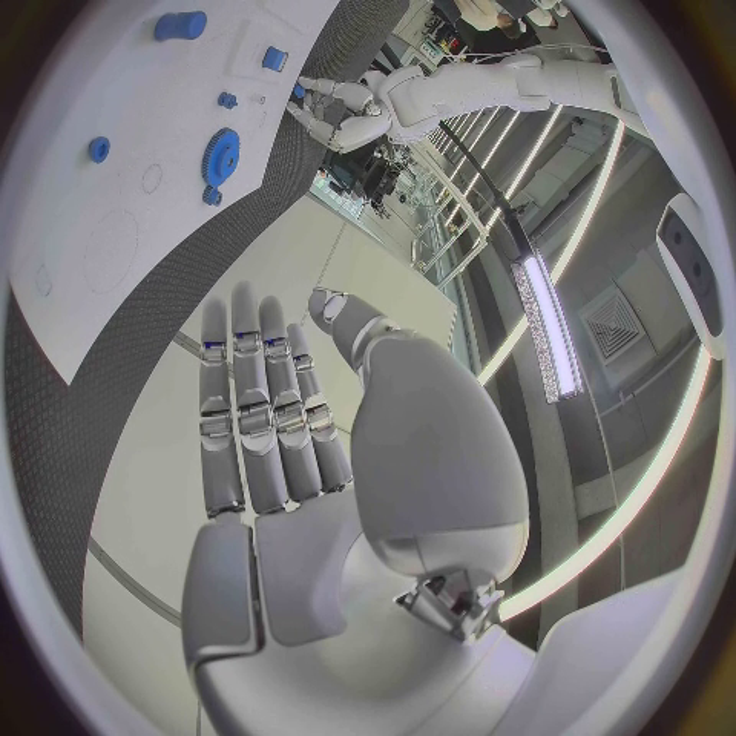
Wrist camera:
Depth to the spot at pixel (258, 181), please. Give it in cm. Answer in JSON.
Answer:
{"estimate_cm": 30}
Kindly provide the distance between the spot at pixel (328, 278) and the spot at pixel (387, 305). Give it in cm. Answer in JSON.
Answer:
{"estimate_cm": 41}
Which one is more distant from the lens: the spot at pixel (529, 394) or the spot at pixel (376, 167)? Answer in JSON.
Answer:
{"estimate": "spot at pixel (529, 394)"}
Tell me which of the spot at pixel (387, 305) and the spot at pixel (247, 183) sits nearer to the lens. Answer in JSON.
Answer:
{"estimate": "spot at pixel (247, 183)"}
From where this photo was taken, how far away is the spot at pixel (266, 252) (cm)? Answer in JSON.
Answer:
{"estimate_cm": 119}
